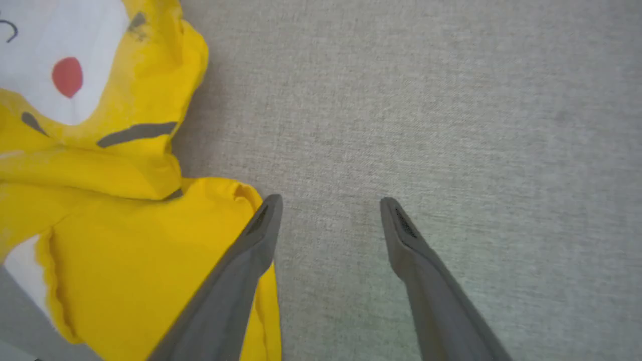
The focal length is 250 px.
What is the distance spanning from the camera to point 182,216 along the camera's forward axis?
0.395 ft

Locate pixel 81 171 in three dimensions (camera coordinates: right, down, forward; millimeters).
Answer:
(-127, -4, 126)

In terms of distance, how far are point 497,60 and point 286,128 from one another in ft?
0.360

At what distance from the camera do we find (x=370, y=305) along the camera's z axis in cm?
10.6

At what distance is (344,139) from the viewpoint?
121 mm

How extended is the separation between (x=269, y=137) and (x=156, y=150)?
0.168 feet

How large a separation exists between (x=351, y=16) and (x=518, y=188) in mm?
122

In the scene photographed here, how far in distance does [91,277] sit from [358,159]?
0.148 meters

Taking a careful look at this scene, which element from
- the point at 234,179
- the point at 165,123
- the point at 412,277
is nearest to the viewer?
the point at 412,277

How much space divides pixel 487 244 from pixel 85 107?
0.656 ft

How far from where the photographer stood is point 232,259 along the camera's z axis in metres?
0.072

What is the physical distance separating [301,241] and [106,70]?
0.410ft

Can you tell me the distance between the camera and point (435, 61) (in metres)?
0.122

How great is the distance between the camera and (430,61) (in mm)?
123

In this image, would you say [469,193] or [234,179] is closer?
[469,193]

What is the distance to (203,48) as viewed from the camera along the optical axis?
117mm

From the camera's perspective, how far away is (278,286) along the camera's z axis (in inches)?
4.52

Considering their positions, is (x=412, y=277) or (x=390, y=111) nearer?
(x=412, y=277)

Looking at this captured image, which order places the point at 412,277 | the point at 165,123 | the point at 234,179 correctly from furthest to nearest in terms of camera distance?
1. the point at 234,179
2. the point at 165,123
3. the point at 412,277

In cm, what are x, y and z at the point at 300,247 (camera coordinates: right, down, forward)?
(-0.9, 3.2, 11.6)

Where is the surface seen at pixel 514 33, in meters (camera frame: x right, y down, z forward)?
(0.098, -0.074, 0.120)

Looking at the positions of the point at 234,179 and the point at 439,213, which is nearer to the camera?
the point at 439,213

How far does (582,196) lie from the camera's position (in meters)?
0.098
